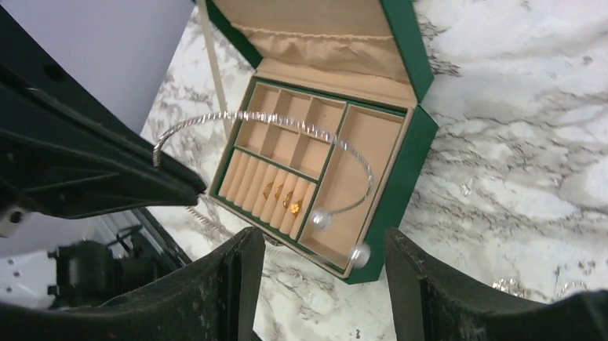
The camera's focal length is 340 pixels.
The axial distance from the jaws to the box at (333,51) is 21.6 cm.
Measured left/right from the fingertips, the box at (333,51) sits 0.5 cm right.
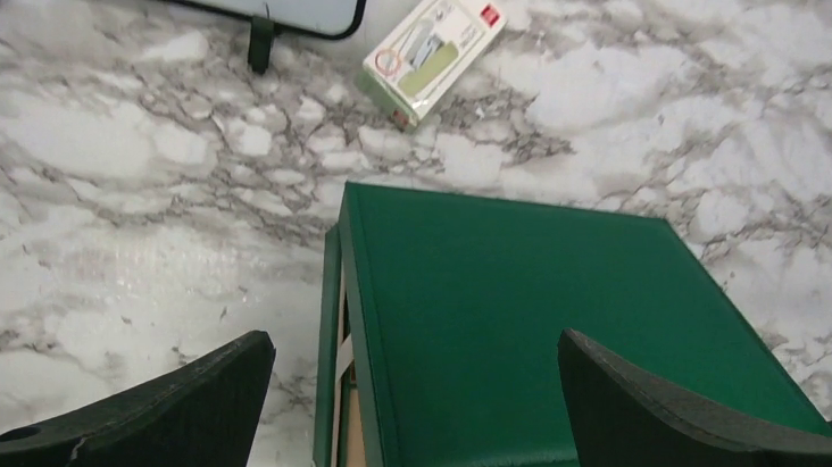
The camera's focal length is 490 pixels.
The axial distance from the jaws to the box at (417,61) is 24.8 cm.
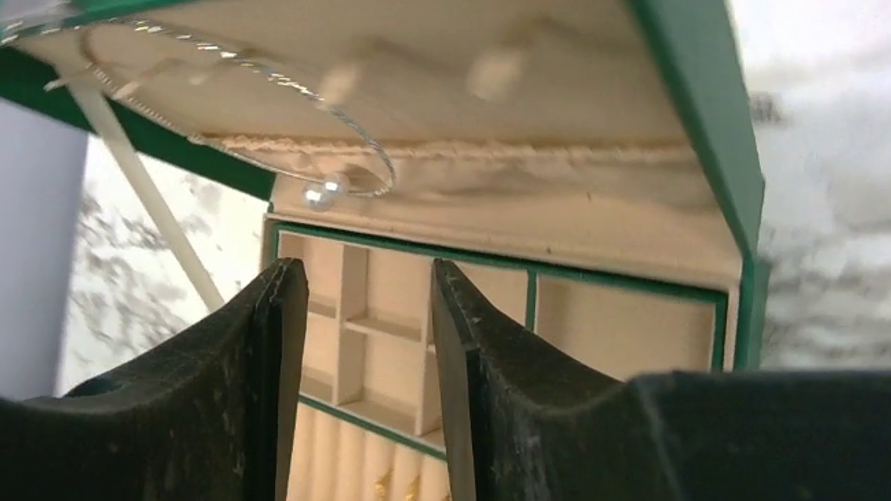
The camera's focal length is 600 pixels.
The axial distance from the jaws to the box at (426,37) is 2.3 cm.
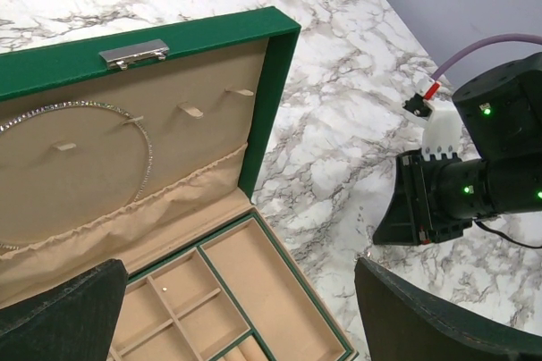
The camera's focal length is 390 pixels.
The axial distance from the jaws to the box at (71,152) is 8.5 cm.
